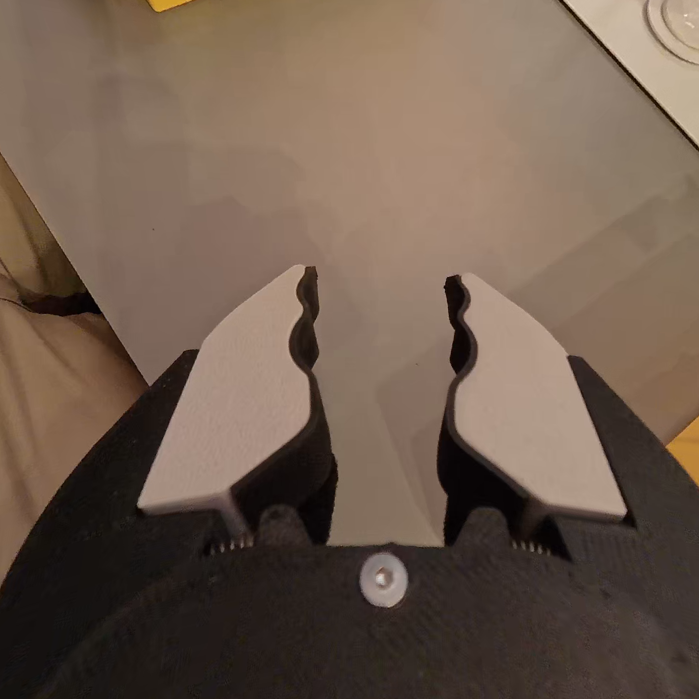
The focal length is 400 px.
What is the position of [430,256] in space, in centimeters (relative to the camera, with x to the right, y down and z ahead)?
(5.4, -6.2, 24.8)

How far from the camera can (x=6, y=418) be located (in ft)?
0.773

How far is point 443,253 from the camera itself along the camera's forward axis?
249 mm

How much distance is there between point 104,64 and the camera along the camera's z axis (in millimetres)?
251

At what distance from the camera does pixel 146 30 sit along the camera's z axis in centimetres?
25.6

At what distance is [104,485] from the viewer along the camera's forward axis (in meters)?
0.069

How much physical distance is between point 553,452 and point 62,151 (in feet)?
0.993

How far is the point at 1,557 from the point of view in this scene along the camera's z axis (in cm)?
22.6

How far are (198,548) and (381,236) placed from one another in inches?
8.51

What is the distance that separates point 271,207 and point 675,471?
0.235 m

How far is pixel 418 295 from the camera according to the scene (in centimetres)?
24.4

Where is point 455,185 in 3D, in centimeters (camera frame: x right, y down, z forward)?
(7.3, -11.4, 25.5)

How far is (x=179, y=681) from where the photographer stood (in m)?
0.047

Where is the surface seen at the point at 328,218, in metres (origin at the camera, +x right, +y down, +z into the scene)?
(-0.012, -0.086, 0.247)

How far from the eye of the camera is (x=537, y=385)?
8.1cm

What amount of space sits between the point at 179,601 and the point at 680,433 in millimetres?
290
